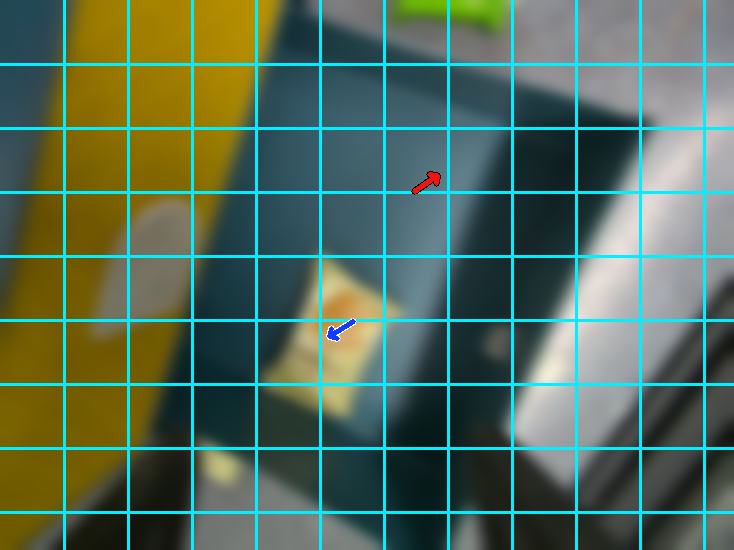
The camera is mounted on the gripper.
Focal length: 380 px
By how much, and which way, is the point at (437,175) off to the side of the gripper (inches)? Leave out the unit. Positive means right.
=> 2.3
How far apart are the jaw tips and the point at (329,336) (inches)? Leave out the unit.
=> 4.1
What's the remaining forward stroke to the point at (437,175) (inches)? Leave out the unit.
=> 5.2
